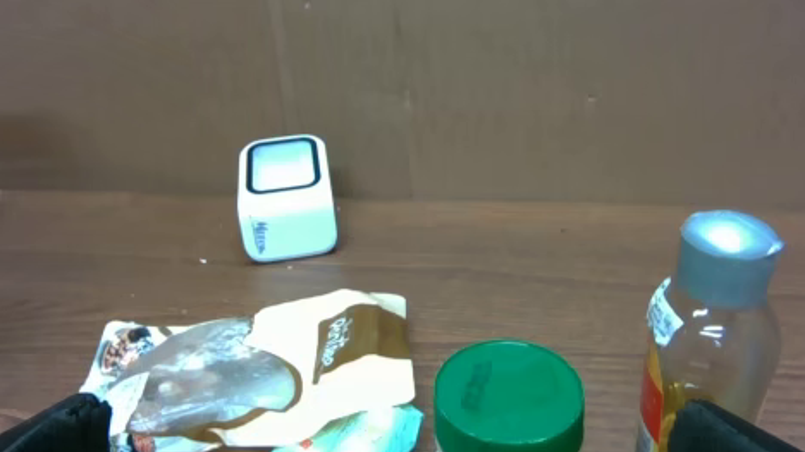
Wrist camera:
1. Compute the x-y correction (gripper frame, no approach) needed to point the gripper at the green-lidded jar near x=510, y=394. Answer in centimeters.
It's 4.5 cm right and 9.8 cm down.
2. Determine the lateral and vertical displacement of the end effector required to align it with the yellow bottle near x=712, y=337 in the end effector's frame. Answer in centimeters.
It's 11.0 cm right and 5.0 cm down.
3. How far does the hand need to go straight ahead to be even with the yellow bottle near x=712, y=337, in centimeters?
Around 9.3 cm to go.
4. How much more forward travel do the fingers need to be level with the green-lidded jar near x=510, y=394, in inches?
Roughly 4.6 in.
